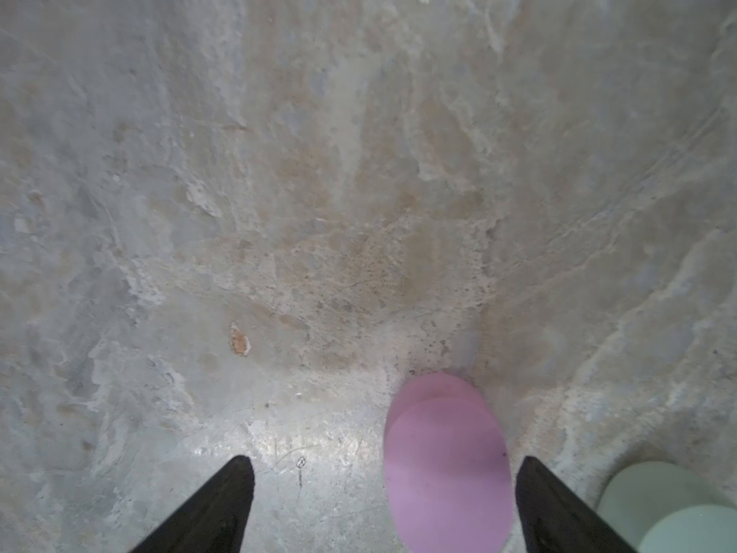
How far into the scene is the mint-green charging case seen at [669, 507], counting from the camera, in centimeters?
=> Roughly 9.3 cm.
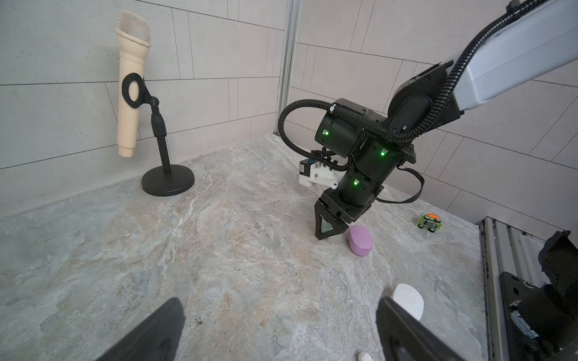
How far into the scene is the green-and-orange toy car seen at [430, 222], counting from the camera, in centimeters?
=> Roughly 47.0 cm.
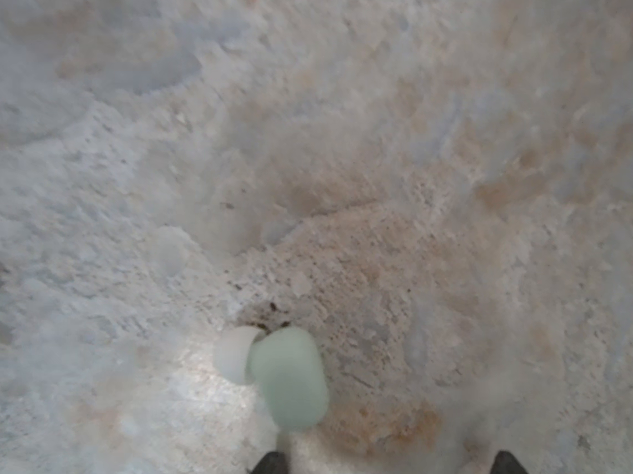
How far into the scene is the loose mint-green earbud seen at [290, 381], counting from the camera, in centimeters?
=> Roughly 8.6 cm.
